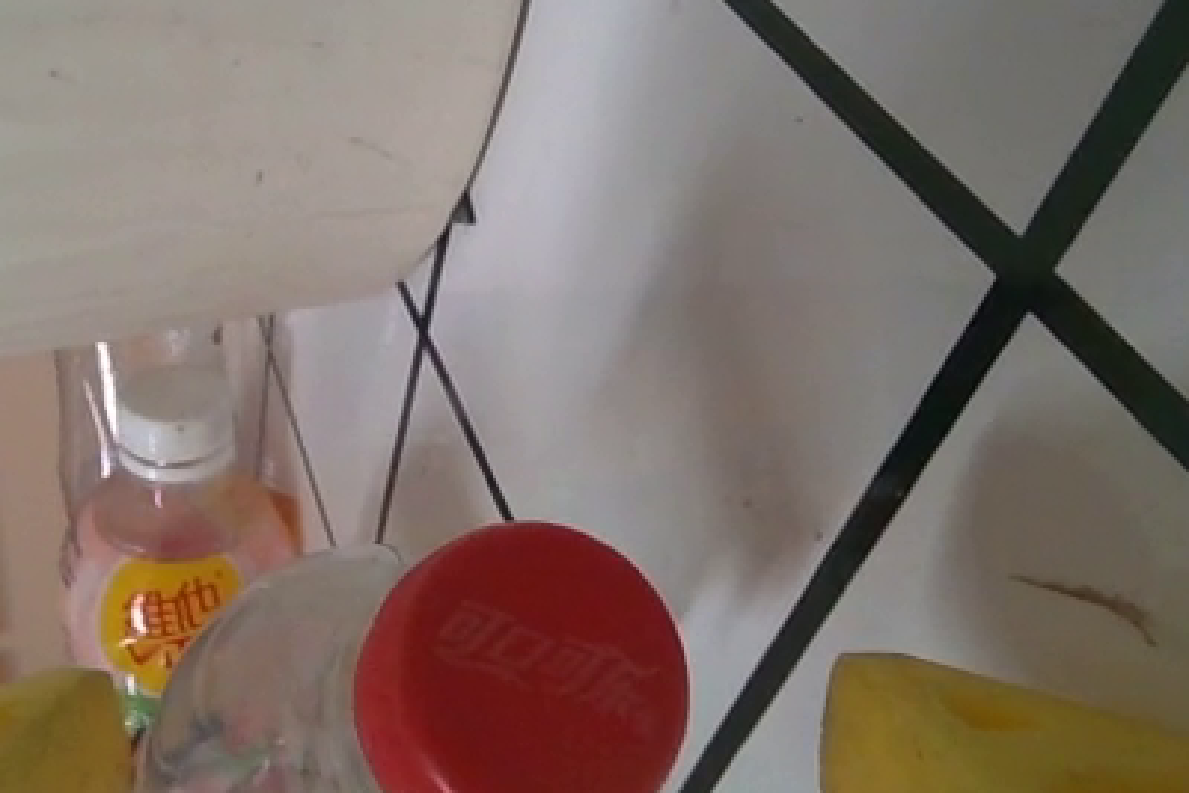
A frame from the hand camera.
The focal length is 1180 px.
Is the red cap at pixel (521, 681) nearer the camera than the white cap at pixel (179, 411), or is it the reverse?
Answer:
The red cap.
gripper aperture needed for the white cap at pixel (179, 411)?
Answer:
Approximately 2.9 cm.
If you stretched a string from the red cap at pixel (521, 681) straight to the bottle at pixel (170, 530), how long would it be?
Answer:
Approximately 22.4 cm.
